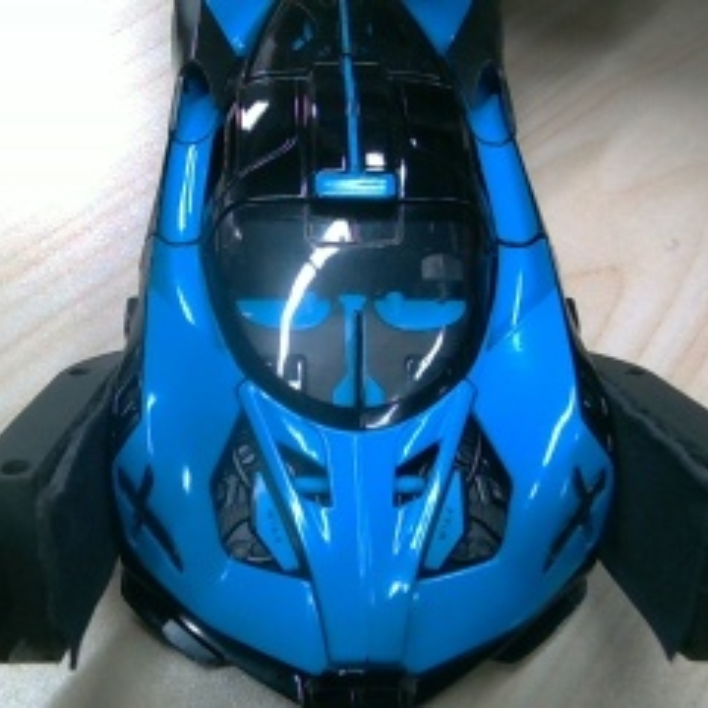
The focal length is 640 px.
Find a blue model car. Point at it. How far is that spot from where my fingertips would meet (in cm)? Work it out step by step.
Where the fingertips would meet: pixel (341, 396), depth ≈ 11.4 cm
Blue model car: pixel (361, 438), depth ≈ 7.2 cm
Ahead = object depth - fingertip depth = 7.2 - 11.4 = -4.2 cm
Right of the fingertips ≈ -0.1 cm
Down from the fingertips ≈ 0.2 cm
Total distance = √(ahead² + right² + down²) = √((-4.2)² + (-0.1)² + 0.2²) = 4.2 cm
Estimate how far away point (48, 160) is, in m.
0.14
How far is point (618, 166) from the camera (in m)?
0.14
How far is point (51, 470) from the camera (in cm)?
6.7
